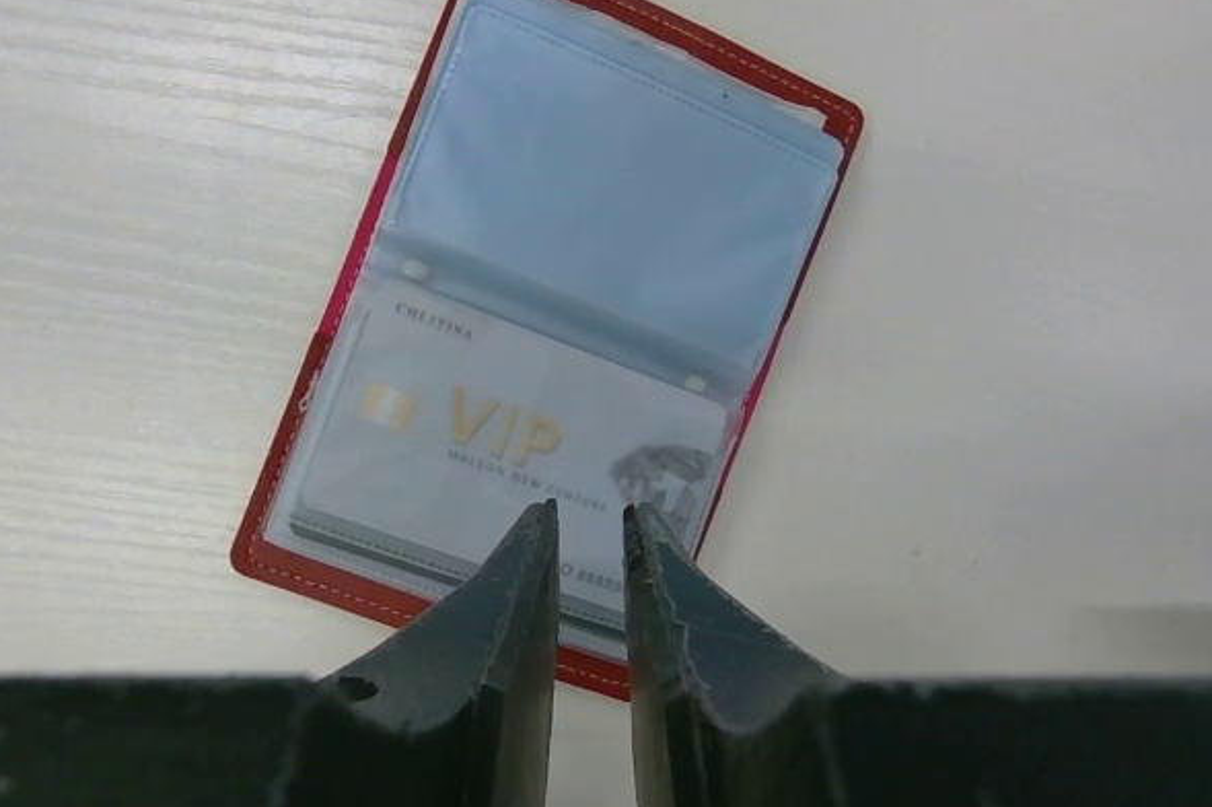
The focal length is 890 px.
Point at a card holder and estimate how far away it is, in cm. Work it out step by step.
Location: (616, 190)
Endpoints: (350, 245), (756, 405)
Apparent span = √((756 − 350)² + (405 − 245)²) = 436 px
Real span ≈ 10.2 cm
Depth = focal length × real span ÷ apparent span = 890 × 10.2 ÷ 436 = 20.8 cm
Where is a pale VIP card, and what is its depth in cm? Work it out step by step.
Location: (492, 427)
Endpoints: (314, 402), (694, 537)
Apparent span = √((694 − 314)² + (537 − 402)²) = 403 px
Real span ≈ 9.3 cm
Depth = focal length × real span ÷ apparent span = 890 × 9.3 ÷ 403 = 20.5 cm
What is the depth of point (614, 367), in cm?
20.7
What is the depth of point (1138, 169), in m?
0.240
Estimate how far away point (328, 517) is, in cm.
19.8
